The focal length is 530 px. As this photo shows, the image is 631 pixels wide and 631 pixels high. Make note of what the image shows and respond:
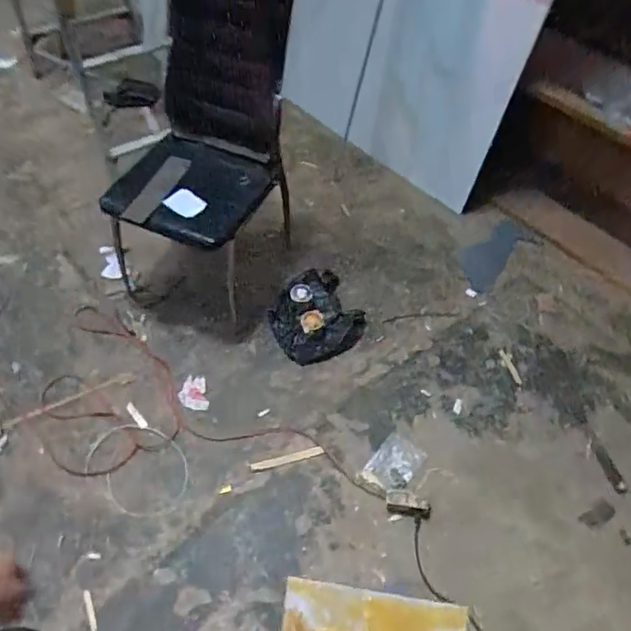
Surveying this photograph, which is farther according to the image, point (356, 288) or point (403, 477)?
point (356, 288)

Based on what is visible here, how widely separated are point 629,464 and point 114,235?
1.828 metres

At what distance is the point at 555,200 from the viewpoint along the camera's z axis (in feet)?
6.712

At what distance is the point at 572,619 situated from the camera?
1301 millimetres

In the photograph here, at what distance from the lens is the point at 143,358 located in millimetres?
1725

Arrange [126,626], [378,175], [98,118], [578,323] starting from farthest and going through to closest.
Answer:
1. [98,118]
2. [378,175]
3. [578,323]
4. [126,626]

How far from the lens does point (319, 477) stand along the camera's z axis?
4.861ft

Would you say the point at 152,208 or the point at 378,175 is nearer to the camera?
the point at 152,208

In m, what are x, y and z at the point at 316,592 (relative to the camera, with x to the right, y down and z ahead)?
(0.001, 0.200, 0.383)

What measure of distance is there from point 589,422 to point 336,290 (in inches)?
34.65

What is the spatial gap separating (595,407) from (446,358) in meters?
0.463

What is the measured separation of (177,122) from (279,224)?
1.665ft

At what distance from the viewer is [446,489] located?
1.448 m

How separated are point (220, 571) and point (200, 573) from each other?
5.3cm

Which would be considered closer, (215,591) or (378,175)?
(215,591)

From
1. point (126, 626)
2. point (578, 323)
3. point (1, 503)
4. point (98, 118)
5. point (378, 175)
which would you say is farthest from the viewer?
point (98, 118)

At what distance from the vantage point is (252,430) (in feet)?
5.233

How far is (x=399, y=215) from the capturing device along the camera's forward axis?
2208 mm

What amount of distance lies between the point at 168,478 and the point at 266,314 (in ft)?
1.962

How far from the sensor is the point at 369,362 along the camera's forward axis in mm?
1699

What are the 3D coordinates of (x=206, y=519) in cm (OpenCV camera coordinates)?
(-28.9, 54.5, 141.1)

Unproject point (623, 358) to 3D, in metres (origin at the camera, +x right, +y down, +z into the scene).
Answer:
(1.003, 0.139, 1.726)

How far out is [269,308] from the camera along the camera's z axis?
180.5 centimetres
